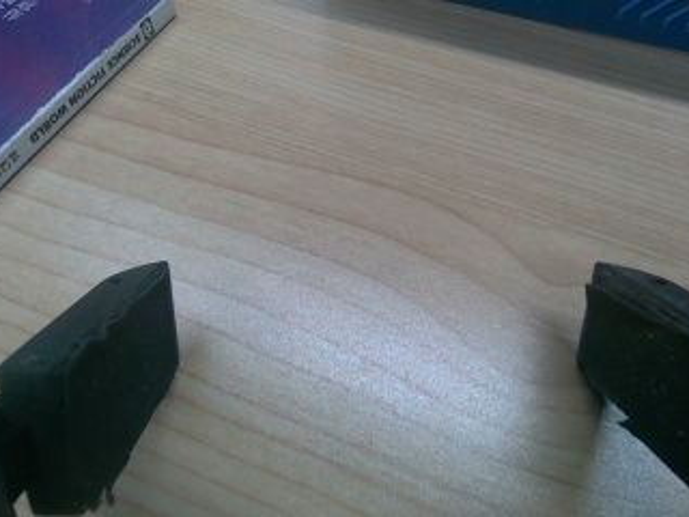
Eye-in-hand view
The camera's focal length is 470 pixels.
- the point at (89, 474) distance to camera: 2 inches
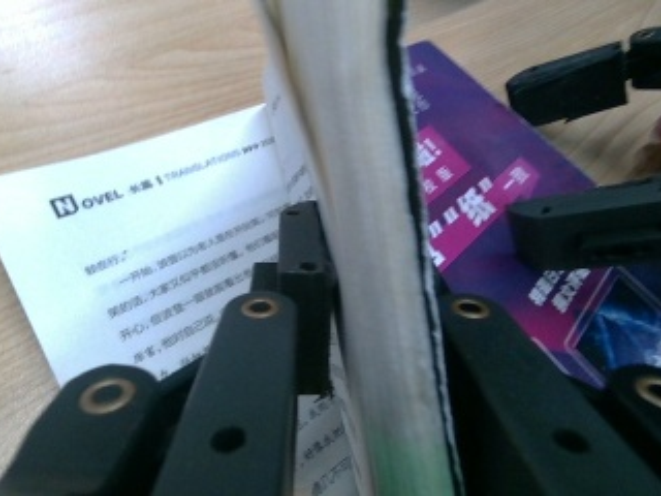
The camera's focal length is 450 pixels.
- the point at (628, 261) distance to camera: 5 inches
